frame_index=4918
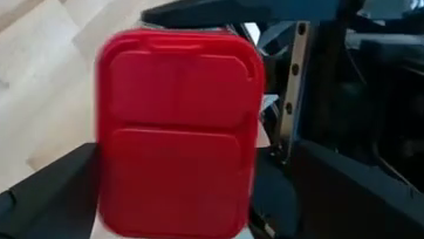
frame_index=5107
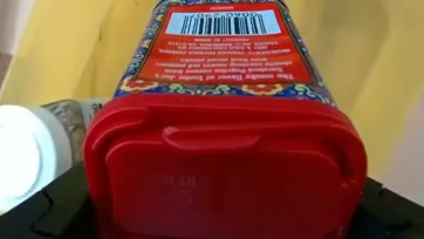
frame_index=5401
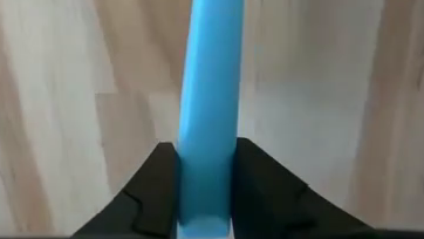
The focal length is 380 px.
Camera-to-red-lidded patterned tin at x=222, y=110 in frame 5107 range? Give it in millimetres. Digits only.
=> 61
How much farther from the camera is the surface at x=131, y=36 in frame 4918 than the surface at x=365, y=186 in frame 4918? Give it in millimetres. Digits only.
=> 22
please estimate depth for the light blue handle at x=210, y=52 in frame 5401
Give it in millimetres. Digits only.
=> 86
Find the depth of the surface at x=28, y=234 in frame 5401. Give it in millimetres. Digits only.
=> 156
